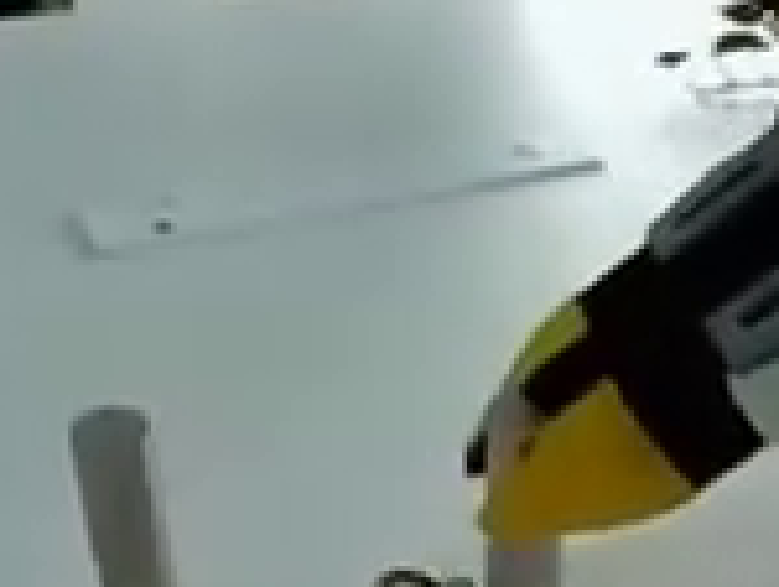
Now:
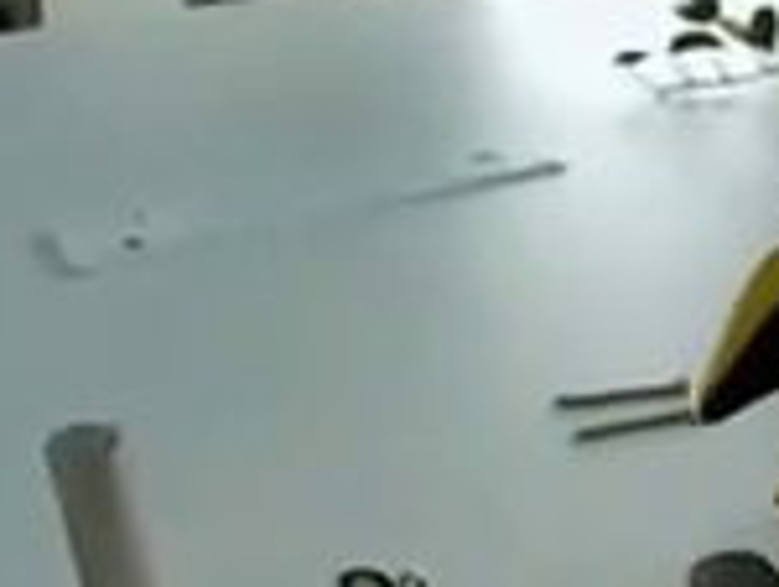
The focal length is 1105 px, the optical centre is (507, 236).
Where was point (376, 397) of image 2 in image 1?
[411, 392]
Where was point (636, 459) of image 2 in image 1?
hidden
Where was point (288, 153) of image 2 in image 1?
[322, 142]
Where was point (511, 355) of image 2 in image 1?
hidden
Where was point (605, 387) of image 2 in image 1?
hidden
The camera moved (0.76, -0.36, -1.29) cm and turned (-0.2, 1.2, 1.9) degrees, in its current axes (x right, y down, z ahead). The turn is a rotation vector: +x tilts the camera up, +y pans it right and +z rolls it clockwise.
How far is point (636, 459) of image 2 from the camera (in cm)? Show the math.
In image 1: hidden, so can't triangulate
Depth by eye ≈ 36.3 cm
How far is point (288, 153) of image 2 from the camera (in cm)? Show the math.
In image 1: (322, 142)
Lens distortion: small
Without the rotation = (322, 142) rotated by (0.2, -1.2, -1.9) degrees = (295, 144)
Parallax in y = 144 - 153 = -9 px, too small to triangulate
Depth by eye ≈ 65.3 cm
